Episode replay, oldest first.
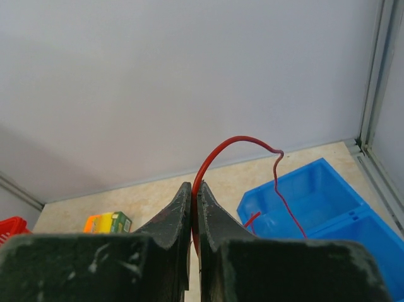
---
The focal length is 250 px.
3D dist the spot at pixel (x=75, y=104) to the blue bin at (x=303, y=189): 0.640 meters
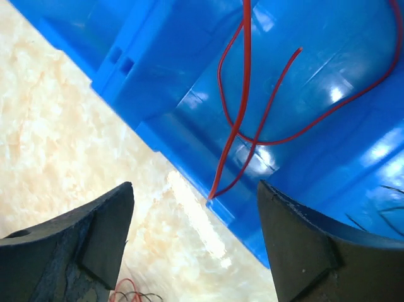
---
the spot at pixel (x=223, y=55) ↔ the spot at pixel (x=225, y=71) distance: 0.015 meters
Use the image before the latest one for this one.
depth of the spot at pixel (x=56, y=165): 0.843 meters
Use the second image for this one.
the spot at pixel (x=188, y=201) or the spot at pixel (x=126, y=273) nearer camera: The spot at pixel (x=188, y=201)
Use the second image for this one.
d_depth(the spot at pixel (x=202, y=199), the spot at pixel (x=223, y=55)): 0.051 meters
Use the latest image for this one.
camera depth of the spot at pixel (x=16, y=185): 0.420 meters
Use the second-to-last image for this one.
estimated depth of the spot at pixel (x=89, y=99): 0.652 meters
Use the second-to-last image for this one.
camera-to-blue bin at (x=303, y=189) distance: 0.625 meters
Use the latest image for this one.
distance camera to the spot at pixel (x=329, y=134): 0.203 meters
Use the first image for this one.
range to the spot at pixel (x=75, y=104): 0.663 meters
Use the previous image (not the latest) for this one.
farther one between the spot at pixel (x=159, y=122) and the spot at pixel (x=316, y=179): The spot at pixel (x=159, y=122)
